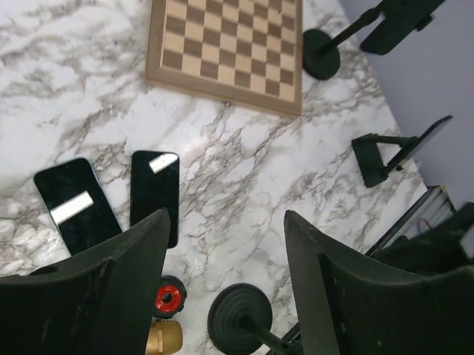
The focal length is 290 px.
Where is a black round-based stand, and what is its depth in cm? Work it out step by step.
Pixel: (321, 66)
Opposite edges: (321, 31), (321, 79)
Size in the image = 79 − 31 = 48 px
Actual size ≈ 10.4 cm
Depth = focal length × actual size / size in the image = 290 × 10.4 / 48 = 62.8 cm
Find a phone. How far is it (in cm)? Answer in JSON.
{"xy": [69, 188], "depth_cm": 38.5}
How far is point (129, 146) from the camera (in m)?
0.43
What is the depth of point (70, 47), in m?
0.41
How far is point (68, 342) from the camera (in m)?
0.07
